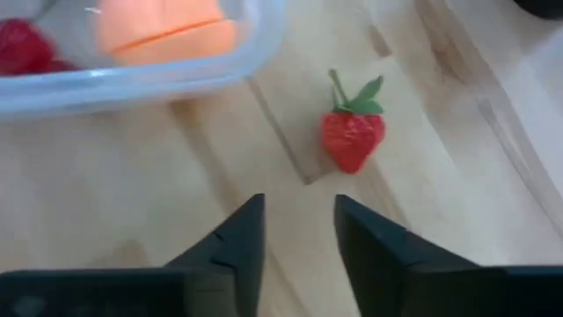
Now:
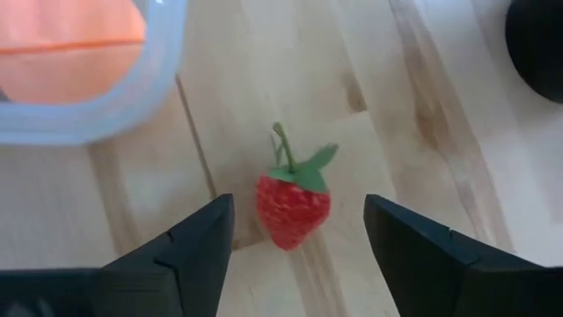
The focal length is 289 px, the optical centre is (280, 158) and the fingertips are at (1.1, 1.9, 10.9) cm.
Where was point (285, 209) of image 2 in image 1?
[352, 133]
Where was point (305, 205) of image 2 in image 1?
[368, 126]
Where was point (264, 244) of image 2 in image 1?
[332, 174]
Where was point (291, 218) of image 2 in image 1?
[357, 141]
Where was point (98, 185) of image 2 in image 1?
[192, 148]
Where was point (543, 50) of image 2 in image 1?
out of view
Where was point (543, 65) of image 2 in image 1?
out of view
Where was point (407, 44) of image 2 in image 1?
out of view
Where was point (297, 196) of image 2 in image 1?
[360, 121]
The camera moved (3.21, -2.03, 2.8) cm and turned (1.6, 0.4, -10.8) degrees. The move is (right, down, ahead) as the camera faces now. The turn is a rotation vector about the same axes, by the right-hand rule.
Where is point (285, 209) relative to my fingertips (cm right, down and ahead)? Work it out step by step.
Match in image 1: (352, 133)
Lens distortion: small
With the camera's turn undone = (352, 133) rotated by (-1.6, -0.4, 10.8) degrees = (352, 155)
Disparity in x = 352 − 285 = 67 px
Pixels from centre = 352 − 280 = 72 px
Depth = (focal length × move right − pixels from centre × move ahead) ÷ disparity = (289 × 3.21 − 72 × 2.8) ÷ 67 = (927.69 − 201.6) ÷ 67 = 726.09 ÷ 67 = 10.8 cm
Right of the camera = (x − centre x) × depth ÷ focal length = (285 − 280) × 10.8 ÷ 289 = 0.2 cm
Down from the camera = (y − centre y) × depth ÷ focal length = (209 − 158) × 10.8 ÷ 289 = 1.9 cm
From the fingertips = (right, down, depth) − fingertips = (0.2, 1.9, 10.8) − (1.1, 1.9, 10.9) = (-0.9, 0.0, -0.1) cm
Between the fingers? yes
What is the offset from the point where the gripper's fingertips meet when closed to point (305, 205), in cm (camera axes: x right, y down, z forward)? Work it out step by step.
Match in image 1: (368, 126)
Lens distortion: small
With the camera's turn undone = (368, 126) rotated by (-1.6, -0.4, 10.8) degrees = (369, 151)
Disparity in x = 369 − 305 = 64 px
Pixels from centre = 369 − 280 = 89 px
Depth = (focal length × move right − pixels from centre × move ahead) ÷ disparity = (289 × 3.21 − 89 × 2.8) ÷ 64 = (927.69 − 249.2) ÷ 64 = 678.49 ÷ 64 = 10.6 cm
Right of the camera = (x − centre x) × depth ÷ focal length = (305 − 280) × 10.6 ÷ 289 = 0.9 cm
Down from the camera = (y − centre y) × depth ÷ focal length = (205 − 158) × 10.6 ÷ 289 = 1.7 cm
From the fingertips = (right, down, depth) − fingertips = (0.9, 1.7, 10.6) − (1.1, 1.9, 10.9) = (-0.2, -0.2, -0.3) cm
Between the fingers? yes
